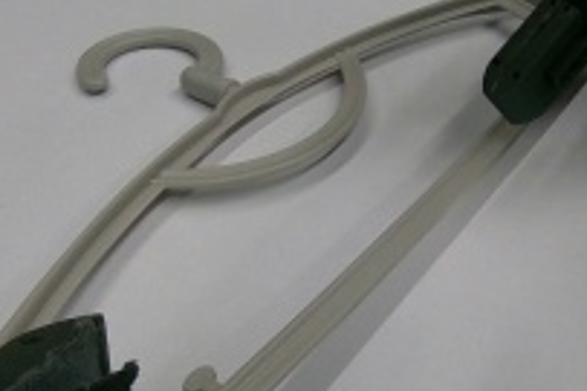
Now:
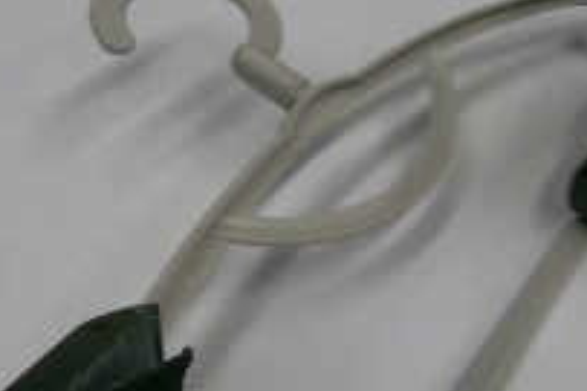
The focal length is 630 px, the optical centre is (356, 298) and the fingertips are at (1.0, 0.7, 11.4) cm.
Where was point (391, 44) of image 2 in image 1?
[309, 51]
